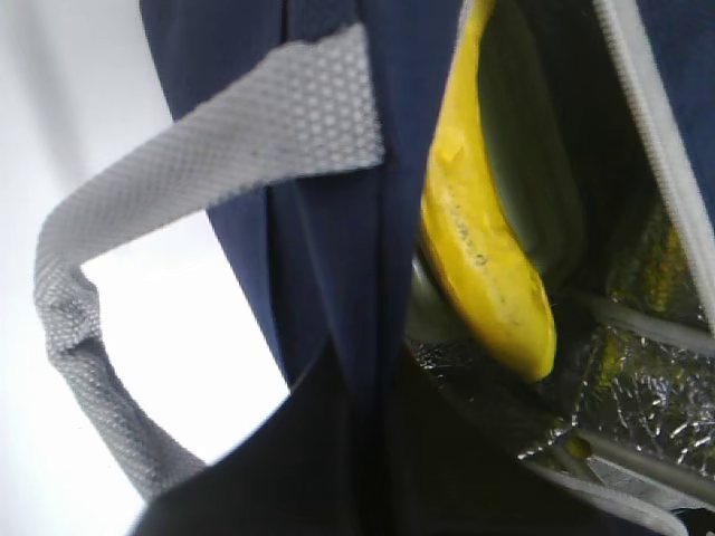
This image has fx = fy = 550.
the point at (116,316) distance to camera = 28.9 cm
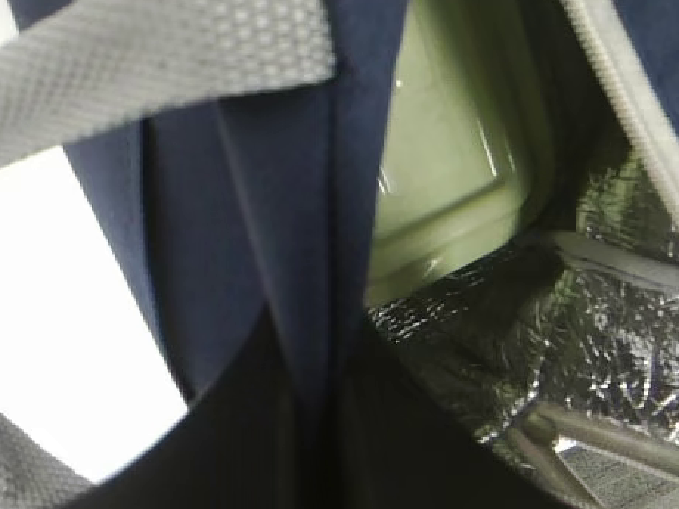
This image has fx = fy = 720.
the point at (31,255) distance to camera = 28.7 cm
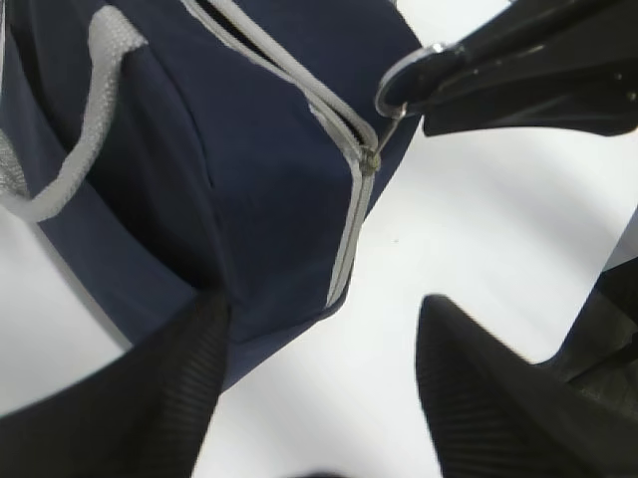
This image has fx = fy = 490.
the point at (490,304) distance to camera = 40.4 cm
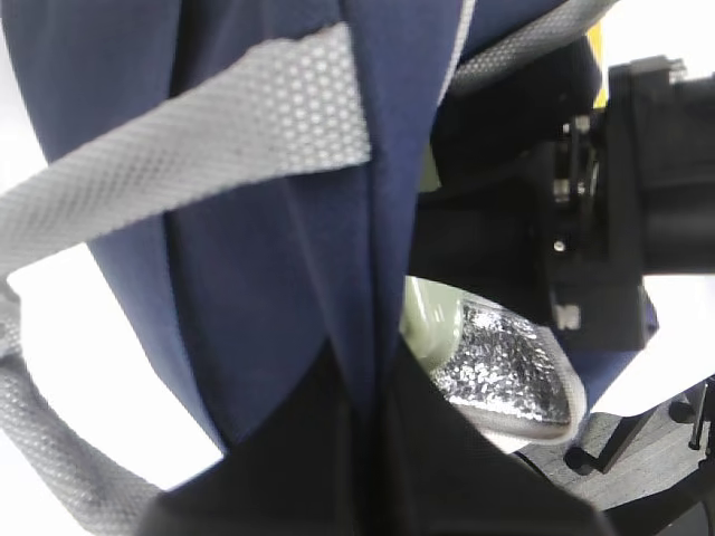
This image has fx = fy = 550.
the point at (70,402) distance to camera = 28.5 cm
